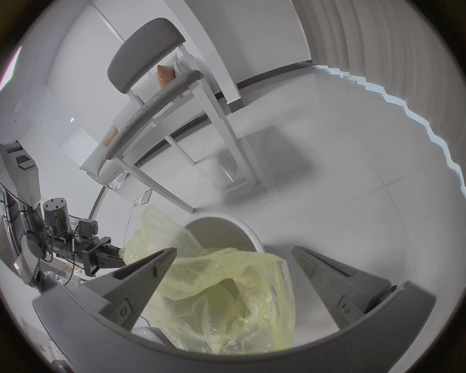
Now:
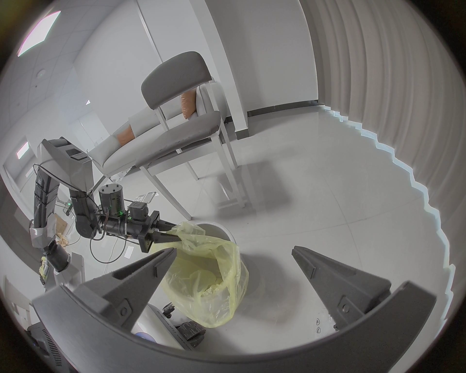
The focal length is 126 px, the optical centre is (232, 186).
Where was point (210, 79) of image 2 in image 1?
[182, 40]
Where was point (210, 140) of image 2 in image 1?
[193, 96]
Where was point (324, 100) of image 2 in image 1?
[318, 60]
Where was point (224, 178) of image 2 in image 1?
[225, 156]
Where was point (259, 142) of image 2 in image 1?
[257, 110]
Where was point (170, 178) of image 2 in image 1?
[164, 171]
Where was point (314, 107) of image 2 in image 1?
[308, 68]
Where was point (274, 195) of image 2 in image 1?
[291, 164]
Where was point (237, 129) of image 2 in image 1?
[228, 101]
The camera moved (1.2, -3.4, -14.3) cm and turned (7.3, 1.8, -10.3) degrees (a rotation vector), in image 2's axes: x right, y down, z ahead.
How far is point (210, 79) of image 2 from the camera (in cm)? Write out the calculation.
Match in image 1: (182, 40)
Lens distortion: too large to triangulate
Depth by eye ≈ 52.0 cm
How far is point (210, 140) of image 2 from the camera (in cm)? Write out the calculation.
Match in image 1: (193, 96)
Lens distortion: too large to triangulate
Depth by eye ≈ 42.5 cm
